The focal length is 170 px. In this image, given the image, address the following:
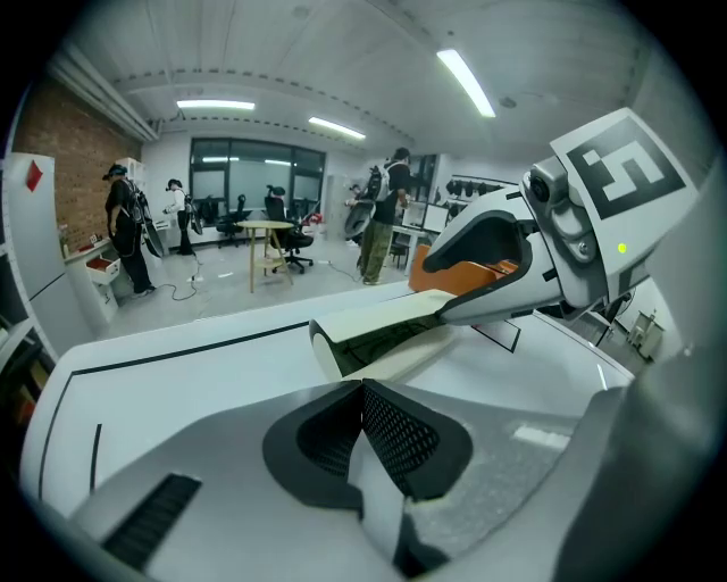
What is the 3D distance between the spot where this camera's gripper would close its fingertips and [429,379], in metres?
0.063

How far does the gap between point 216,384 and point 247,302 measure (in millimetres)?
1798

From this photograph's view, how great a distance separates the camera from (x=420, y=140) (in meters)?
3.043

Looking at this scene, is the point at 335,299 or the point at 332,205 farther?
the point at 332,205

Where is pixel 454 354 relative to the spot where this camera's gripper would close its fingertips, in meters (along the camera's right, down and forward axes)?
(0.092, 0.014, 0.057)

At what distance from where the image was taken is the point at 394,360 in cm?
12.5

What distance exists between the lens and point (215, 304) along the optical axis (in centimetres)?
142.3

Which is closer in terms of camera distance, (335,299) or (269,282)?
(335,299)

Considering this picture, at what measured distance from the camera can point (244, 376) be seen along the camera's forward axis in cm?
11.2

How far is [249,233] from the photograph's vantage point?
3.537 m

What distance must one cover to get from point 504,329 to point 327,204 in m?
5.247

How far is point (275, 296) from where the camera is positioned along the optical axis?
1.753 metres

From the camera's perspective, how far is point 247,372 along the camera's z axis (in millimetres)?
116

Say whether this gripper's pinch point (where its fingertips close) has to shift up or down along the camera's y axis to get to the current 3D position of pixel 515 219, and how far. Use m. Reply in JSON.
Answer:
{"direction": "up", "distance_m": 0.107}

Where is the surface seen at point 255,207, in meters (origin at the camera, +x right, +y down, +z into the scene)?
(-2.755, -2.179, 3.715)

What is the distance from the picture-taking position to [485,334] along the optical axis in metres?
0.205

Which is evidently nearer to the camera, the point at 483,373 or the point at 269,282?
the point at 483,373

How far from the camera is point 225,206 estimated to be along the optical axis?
10.843 feet

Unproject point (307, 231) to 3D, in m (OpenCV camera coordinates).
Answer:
(-1.587, -1.755, 4.649)

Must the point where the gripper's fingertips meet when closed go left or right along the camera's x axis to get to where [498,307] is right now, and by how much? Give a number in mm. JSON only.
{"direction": "right", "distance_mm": 81}

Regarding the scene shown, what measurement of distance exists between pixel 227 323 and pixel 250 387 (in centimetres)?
9.1

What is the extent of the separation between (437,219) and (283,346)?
116.61 inches

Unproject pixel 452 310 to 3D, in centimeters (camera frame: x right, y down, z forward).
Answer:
(7.0, 1.5, 12.4)

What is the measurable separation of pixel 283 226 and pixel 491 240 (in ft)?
6.079

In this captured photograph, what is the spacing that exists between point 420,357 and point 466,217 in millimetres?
128

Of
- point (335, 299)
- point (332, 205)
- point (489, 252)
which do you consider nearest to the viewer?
point (489, 252)

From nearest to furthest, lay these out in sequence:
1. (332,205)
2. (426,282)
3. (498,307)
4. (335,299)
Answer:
(498,307) < (335,299) < (426,282) < (332,205)
